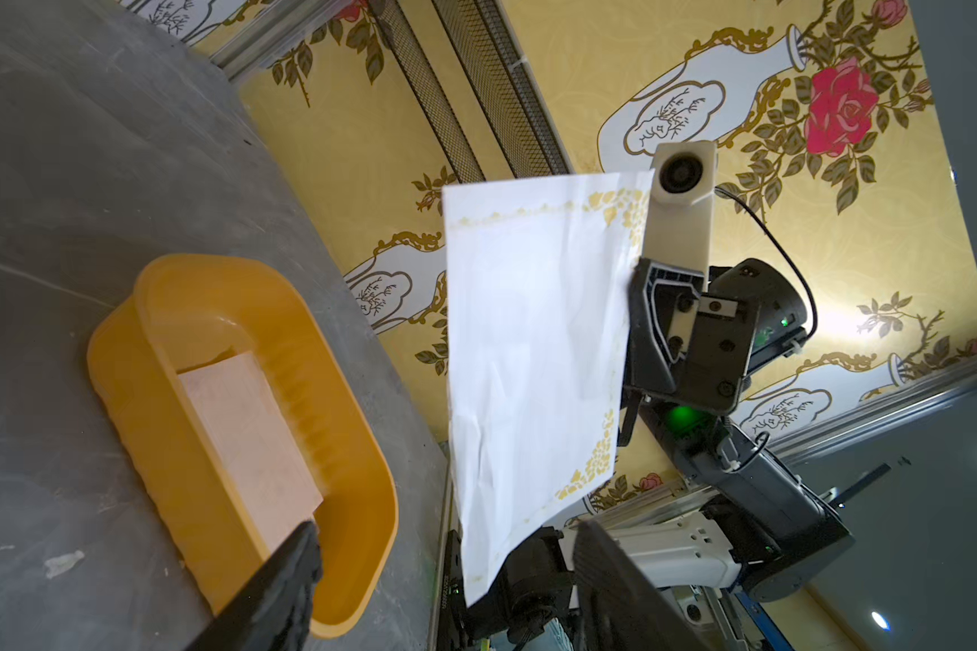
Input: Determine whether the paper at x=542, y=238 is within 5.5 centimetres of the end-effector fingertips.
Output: No
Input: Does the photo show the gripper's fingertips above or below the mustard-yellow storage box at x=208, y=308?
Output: Below
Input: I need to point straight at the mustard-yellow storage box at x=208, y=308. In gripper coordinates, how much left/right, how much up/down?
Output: Left: 19.0 centimetres, down: 3.7 centimetres
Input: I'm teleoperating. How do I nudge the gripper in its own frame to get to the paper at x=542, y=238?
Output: Right: 3.4 centimetres, up: 5.6 centimetres, forward: 6.4 centimetres
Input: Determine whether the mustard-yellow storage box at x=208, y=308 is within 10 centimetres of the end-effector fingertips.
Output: No
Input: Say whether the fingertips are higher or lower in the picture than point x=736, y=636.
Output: Higher
